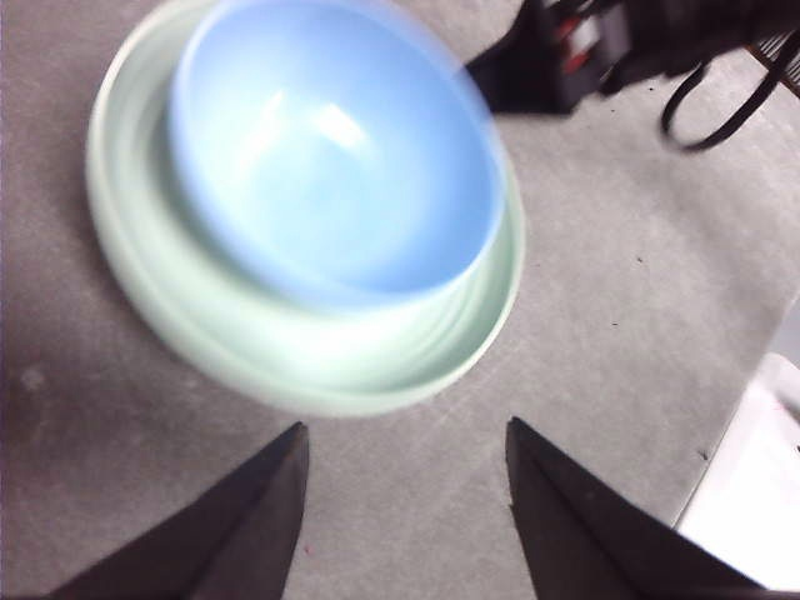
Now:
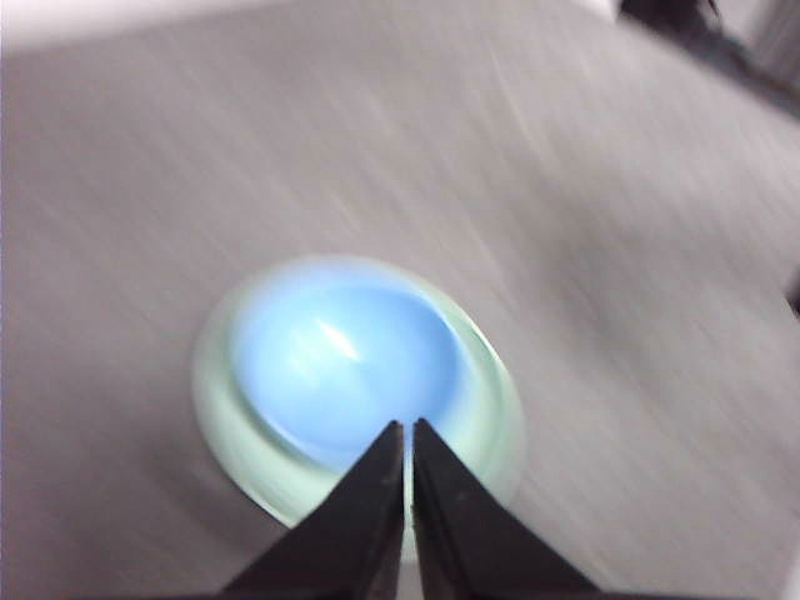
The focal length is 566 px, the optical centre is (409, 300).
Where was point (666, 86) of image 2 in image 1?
out of view
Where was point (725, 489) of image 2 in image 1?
[643, 427]
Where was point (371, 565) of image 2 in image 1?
on the gripper
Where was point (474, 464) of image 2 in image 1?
[386, 389]
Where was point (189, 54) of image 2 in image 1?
out of view
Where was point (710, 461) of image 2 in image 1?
[631, 398]
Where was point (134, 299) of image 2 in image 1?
out of view
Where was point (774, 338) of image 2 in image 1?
[705, 273]
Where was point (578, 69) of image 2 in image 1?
out of view
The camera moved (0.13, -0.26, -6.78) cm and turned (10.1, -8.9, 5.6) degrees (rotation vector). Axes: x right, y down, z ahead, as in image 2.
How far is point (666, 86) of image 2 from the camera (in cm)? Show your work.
In image 1: out of view, so can't triangulate
Depth ≈ 82.0 cm
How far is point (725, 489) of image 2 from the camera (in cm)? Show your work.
In image 1: (643, 427)
Lens distortion: small
With the camera's turn undone = (643, 427) rotated by (-10.1, 8.9, -5.6) degrees = (790, 521)
Parallax in x = 790 - 725 = 65 px
Pixels from centre = 790 - 409 = 381 px
Depth = (focal length · move right - pixels from centre · move ahead) / parallax = (566 · 0.13 - 381 · (-6.78)) / 65 = (73.58 - (-2583.18)) / 65 = 2656.76 / 65 = 40.9 cm
